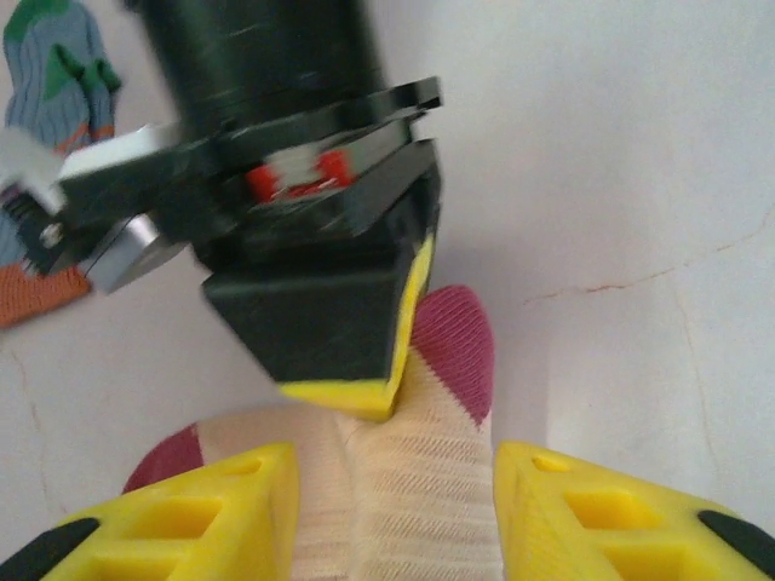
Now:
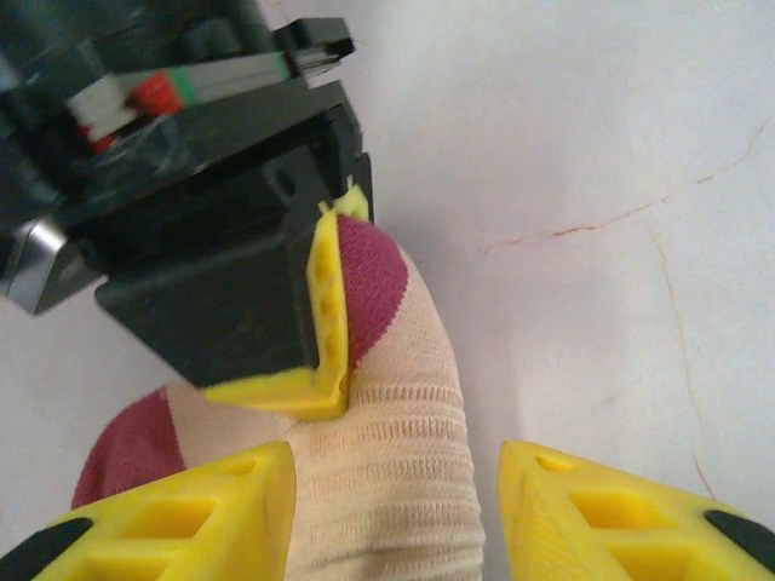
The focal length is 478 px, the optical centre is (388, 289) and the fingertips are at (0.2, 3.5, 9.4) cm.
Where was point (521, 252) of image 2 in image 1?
[557, 305]
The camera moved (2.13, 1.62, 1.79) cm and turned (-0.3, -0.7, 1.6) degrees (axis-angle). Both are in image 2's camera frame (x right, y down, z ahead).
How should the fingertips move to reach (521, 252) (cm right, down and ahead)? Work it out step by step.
Same point in image 1: (557, 305)
Lens distortion: small
With the camera's turn undone = (557, 305) rotated by (0.3, 0.7, -1.6) degrees = (564, 298)
Disparity in y = 298 - 252 = 46 px
Pixels from centre = 298 - 289 = 9 px
Depth = (focal length * move down - pixels from centre * move ahead) / disparity = (478 * 1.62 - 9 * 1.79) / 46 = (774.36 - 16.11) / 46 = 758.25 / 46 = 16.5 cm
Right of the camera = (x - centre x) * depth / focal length = (521 - 388) * 16.5 / 478 = 4.6 cm
Down from the camera = (y - centre y) * depth / focal length = (252 - 289) * 16.5 / 478 = -1.3 cm
Offset = (right, down, depth) - fingertips = (4.6, -1.3, 16.5) - (0.2, 3.5, 9.4) = (4.4, -4.8, 7.1) cm
Would closing now pinch that exact spot? no
